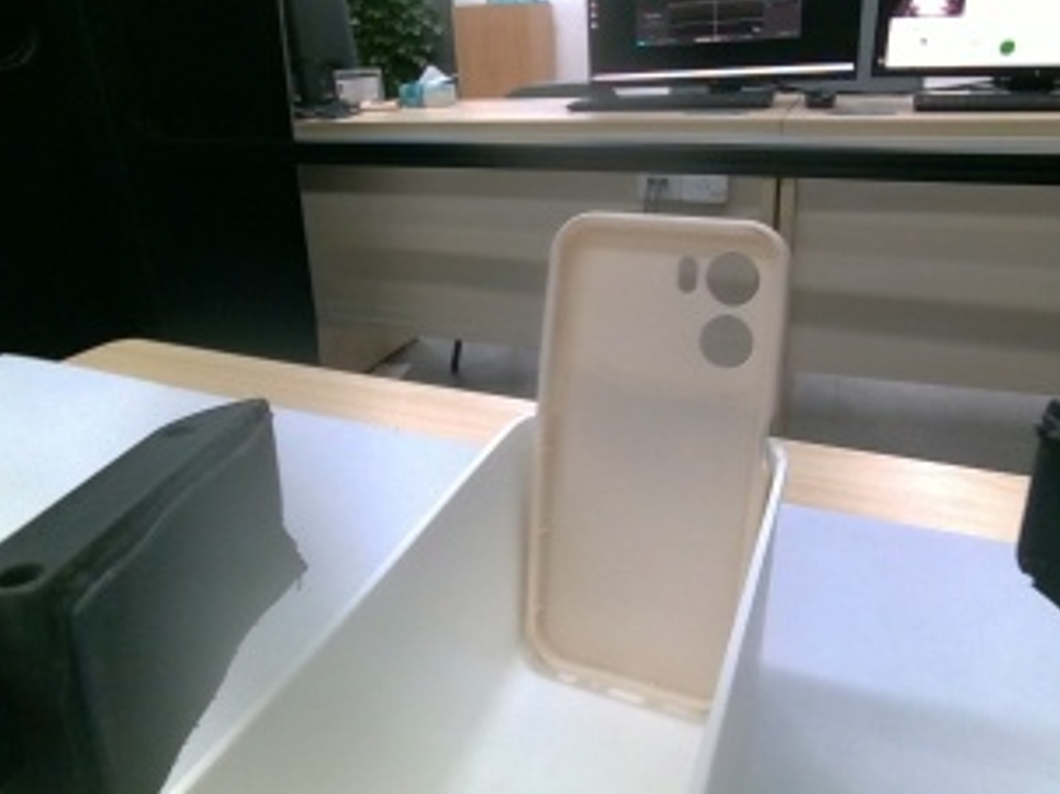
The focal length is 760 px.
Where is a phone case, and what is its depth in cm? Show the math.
Location: (666, 302)
Endpoints: (637, 694), (672, 219)
Size in pixels = sqrt((672 - 637)^2 + (694 - 219)^2) = 476 px
Real size ≈ 16.8 cm
Depth = focal length * real size / size in pixels = 760 * 16.8 / 476 = 26.8 cm
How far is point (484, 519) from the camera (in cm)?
25.0
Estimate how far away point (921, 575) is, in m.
0.331
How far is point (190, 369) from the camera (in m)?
0.631
